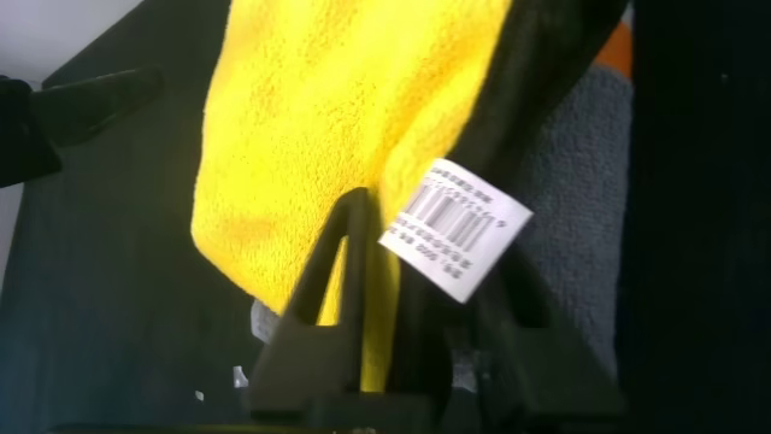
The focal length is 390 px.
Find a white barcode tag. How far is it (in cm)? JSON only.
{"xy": [458, 227], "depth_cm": 8.2}
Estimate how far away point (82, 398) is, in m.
0.377
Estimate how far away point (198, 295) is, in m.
0.291
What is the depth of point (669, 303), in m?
0.127
